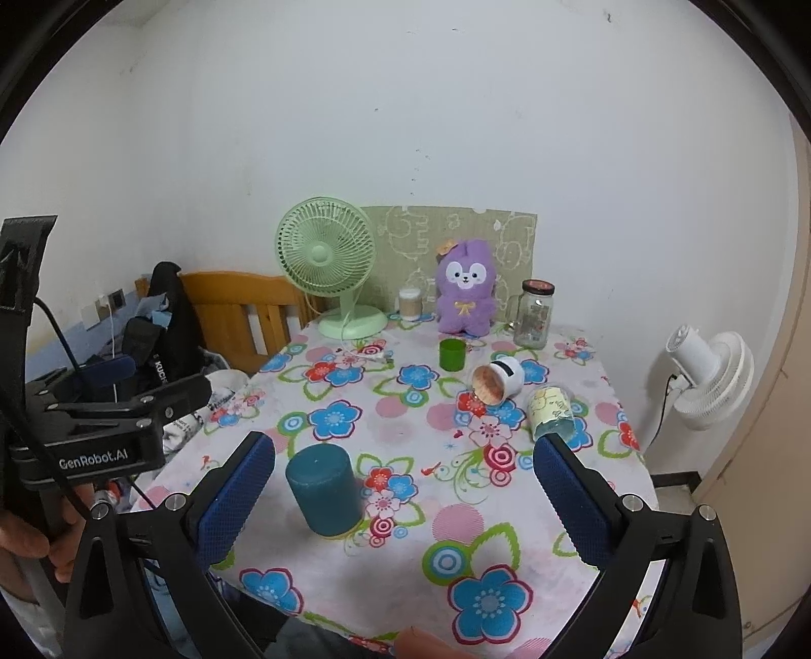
### If someone meant to list the purple plush at pixel 466,273 and the green desk fan at pixel 325,241 from left to right but mistakenly went right to left, which would they name first, the green desk fan at pixel 325,241 or the purple plush at pixel 466,273?
1) the green desk fan
2) the purple plush
2)

### Taking x as the pixel column, increasing rightward, which object would argmin over x return: the small green cup at pixel 451,349 or the green desk fan at pixel 325,241?
1) the green desk fan
2) the small green cup
1)

